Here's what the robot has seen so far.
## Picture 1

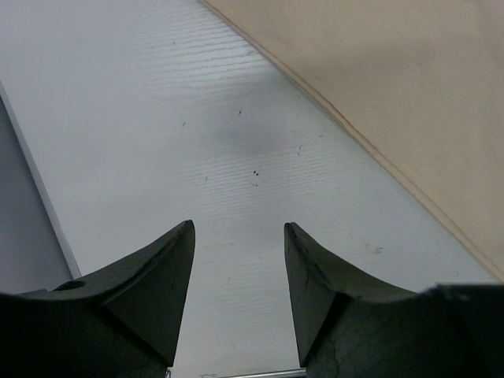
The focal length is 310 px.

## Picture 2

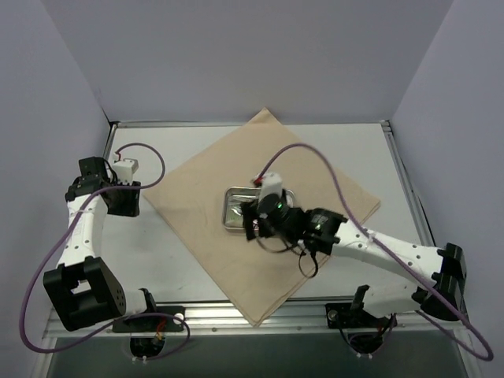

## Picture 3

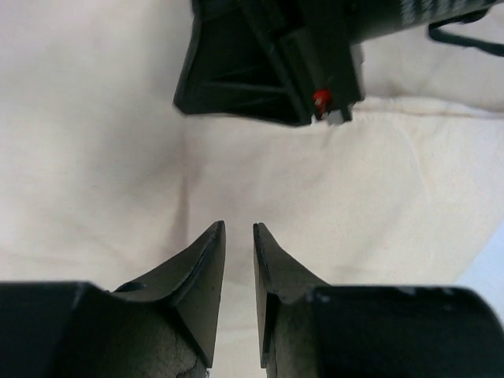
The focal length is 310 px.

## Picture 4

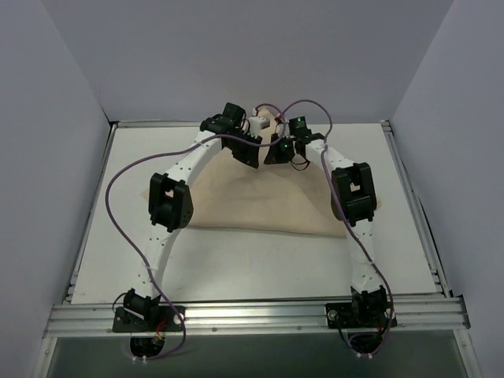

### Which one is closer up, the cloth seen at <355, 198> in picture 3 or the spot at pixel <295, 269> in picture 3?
the spot at pixel <295, 269> in picture 3

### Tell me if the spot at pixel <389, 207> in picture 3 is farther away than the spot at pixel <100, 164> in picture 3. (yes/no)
yes

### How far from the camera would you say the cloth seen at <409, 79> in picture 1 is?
~9.0 inches

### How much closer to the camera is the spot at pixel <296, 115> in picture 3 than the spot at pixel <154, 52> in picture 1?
3.6 inches

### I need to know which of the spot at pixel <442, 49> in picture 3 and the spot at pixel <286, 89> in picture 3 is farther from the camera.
the spot at pixel <442, 49> in picture 3

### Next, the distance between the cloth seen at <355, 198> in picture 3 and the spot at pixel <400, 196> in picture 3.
~2.0 inches

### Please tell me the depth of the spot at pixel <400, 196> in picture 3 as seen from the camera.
~11.2 inches

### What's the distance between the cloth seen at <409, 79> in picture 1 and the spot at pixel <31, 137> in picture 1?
~12.0 inches

